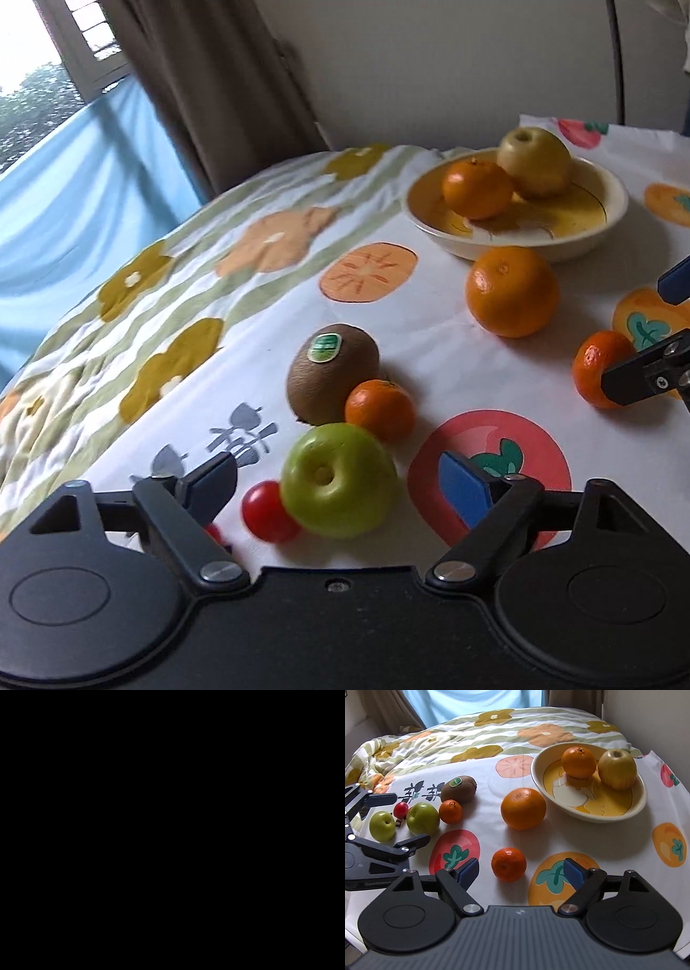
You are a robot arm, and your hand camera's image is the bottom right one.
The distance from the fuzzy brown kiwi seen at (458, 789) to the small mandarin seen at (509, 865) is 14.6 cm.
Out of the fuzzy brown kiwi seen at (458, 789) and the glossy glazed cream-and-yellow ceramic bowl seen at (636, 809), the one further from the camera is the fuzzy brown kiwi.
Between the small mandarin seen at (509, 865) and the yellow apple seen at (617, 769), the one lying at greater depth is the yellow apple.
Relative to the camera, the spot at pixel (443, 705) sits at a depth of 111.4 cm.
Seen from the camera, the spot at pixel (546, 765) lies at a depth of 27.9 cm.
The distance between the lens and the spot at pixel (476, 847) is 21.8 cm.
